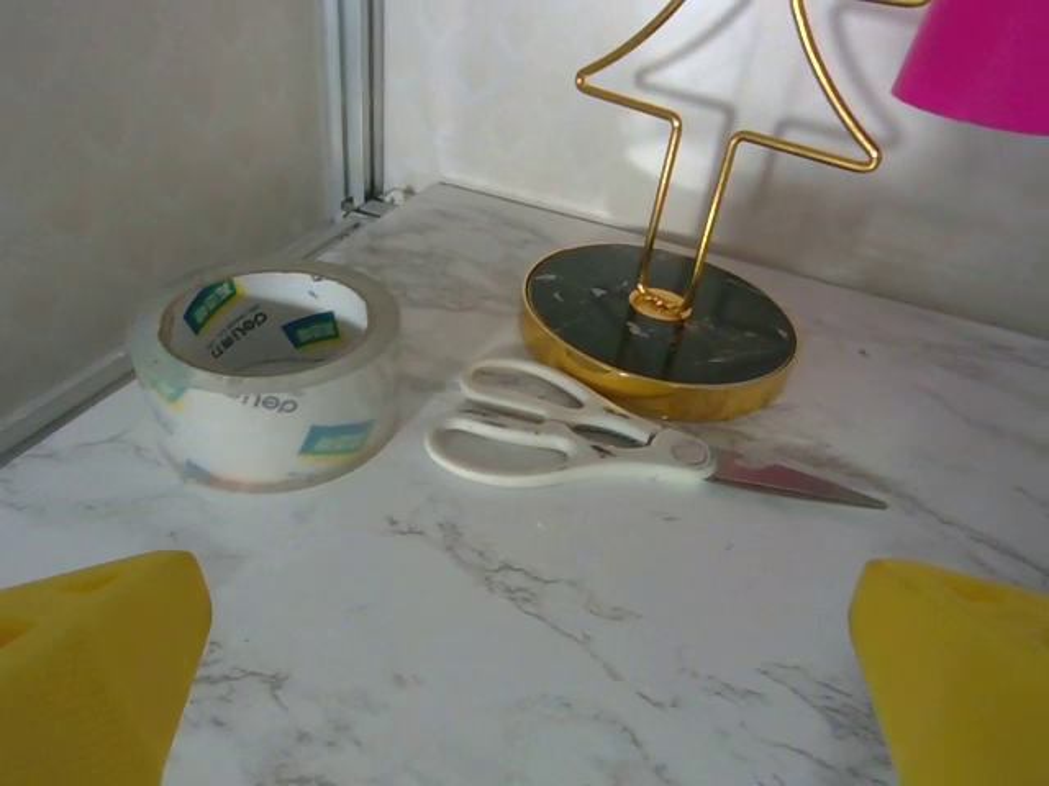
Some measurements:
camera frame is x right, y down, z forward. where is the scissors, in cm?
(3.3, 2.1, 28.7)
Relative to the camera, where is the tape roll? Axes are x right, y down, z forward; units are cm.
(-12.1, -1.4, 30.2)
